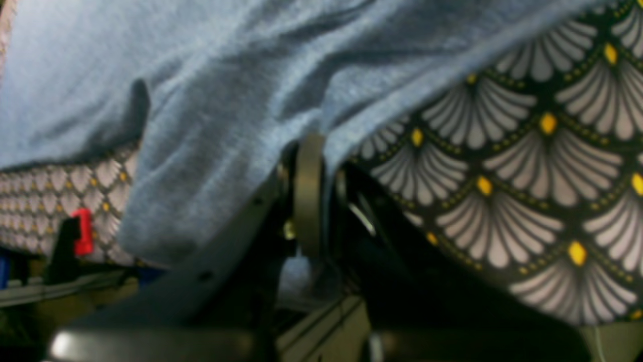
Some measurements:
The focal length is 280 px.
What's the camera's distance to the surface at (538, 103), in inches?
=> 3.9
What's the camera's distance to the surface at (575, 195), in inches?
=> 3.7
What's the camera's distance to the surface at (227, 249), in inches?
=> 2.6
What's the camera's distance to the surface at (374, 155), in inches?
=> 4.8
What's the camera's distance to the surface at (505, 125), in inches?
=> 4.1
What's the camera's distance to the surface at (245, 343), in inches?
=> 1.5
